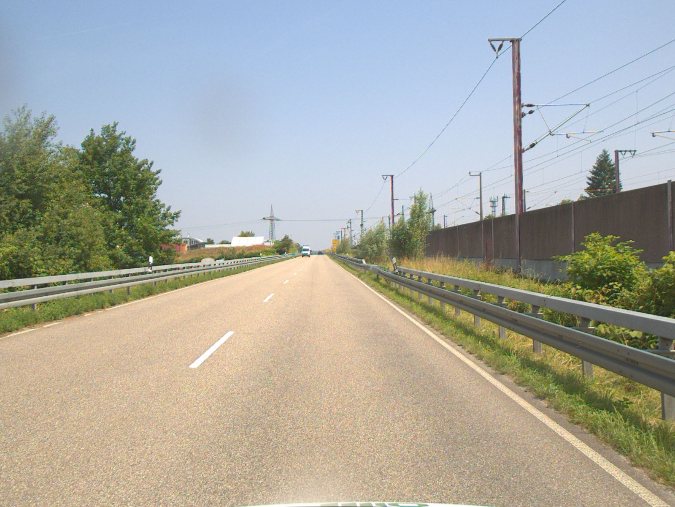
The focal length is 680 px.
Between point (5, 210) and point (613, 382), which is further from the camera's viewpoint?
point (5, 210)

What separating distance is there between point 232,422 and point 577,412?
10.7ft

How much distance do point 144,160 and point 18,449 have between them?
109ft

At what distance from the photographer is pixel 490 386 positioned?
26.2 feet

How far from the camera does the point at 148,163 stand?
125 feet

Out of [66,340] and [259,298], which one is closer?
[66,340]

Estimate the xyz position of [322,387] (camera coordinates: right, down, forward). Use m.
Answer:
(-0.17, 1.47, 7.85)

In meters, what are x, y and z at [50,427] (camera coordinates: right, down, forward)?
(-2.50, 1.44, 5.94)

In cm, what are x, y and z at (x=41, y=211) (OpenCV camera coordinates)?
(-989, -132, 2276)

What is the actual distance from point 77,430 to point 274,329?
309 inches

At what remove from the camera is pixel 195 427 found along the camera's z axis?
6051 mm

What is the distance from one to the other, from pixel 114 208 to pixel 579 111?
81.8 feet

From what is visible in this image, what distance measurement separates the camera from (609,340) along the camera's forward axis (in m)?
7.03

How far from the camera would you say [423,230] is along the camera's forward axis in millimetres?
51750

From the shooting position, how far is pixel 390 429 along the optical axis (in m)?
5.97

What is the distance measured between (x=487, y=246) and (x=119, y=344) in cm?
3236

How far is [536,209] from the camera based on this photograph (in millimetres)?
31473

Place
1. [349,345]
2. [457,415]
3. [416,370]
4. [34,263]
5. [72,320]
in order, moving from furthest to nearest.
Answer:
[34,263], [72,320], [349,345], [416,370], [457,415]

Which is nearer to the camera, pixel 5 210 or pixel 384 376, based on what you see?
pixel 384 376

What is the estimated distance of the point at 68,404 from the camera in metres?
6.85

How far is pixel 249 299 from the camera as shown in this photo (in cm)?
2187

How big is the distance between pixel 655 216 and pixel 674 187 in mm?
1354

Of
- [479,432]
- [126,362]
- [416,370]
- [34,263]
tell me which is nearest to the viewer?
[479,432]
